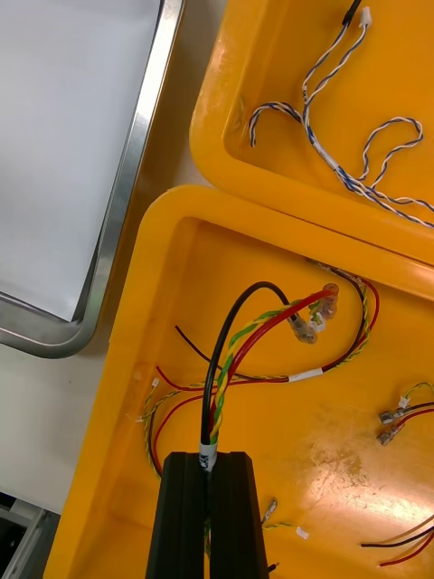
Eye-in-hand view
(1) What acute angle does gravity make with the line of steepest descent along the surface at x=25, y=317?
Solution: approx. 22°
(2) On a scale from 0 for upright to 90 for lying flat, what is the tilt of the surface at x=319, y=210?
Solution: approx. 89°
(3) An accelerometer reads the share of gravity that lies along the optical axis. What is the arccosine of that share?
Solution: approx. 17°
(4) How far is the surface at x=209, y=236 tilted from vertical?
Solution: approx. 89°
